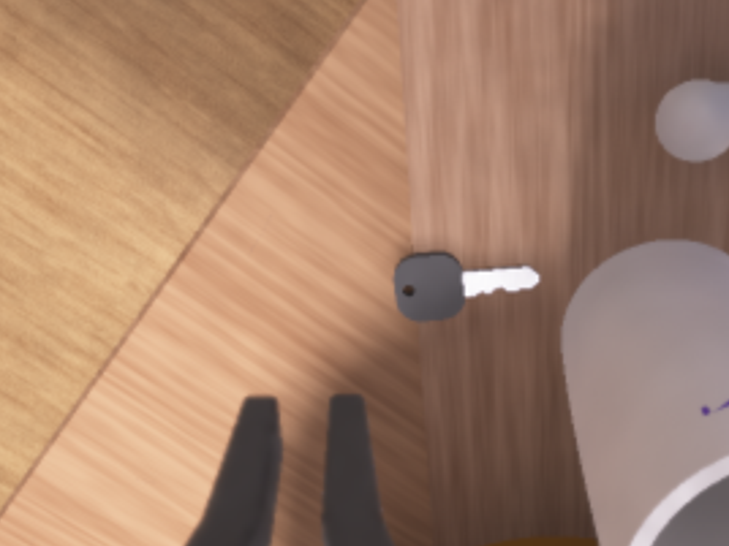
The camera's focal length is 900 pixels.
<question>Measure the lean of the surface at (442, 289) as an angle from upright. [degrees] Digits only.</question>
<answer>90</answer>
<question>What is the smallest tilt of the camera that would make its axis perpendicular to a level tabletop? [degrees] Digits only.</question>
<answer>22</answer>
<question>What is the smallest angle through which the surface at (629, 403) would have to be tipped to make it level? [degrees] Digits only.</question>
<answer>89</answer>
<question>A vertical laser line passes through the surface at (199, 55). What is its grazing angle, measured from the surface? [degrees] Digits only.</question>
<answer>90</answer>
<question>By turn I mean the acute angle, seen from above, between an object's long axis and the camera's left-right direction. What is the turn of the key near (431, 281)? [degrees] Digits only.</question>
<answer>8</answer>
